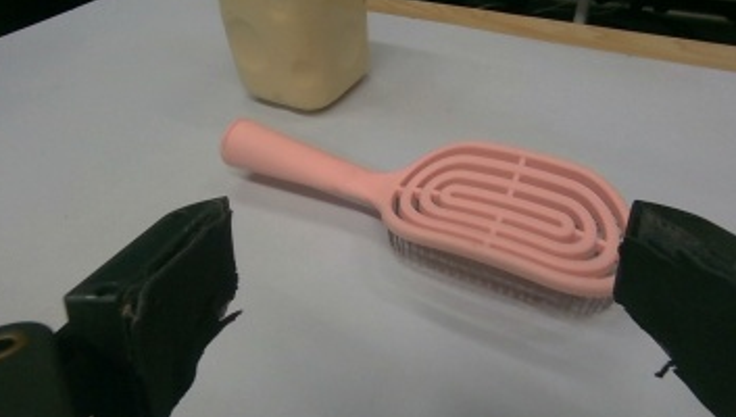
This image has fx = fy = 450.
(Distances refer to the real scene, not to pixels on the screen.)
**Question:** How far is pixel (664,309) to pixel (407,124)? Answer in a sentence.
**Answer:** The actual distance between pixel (664,309) and pixel (407,124) is close to 25.1 cm.

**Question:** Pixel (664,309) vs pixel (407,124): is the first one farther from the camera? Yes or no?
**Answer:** no

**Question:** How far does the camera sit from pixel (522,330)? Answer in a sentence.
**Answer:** From the viewpoint of this photo, pixel (522,330) is 19.6 cm away.

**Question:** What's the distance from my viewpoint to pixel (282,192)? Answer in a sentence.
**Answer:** The picture puts pixel (282,192) at a depth of 27.3 cm.

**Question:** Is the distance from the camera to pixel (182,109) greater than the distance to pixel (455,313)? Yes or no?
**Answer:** yes

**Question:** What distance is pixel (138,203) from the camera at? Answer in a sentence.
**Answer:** Looking through the camera, pixel (138,203) is about 27.8 cm away.

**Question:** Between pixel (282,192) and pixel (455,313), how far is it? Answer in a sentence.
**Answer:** The segment joining pixel (455,313) and pixel (282,192) has a length of 12.7 cm.

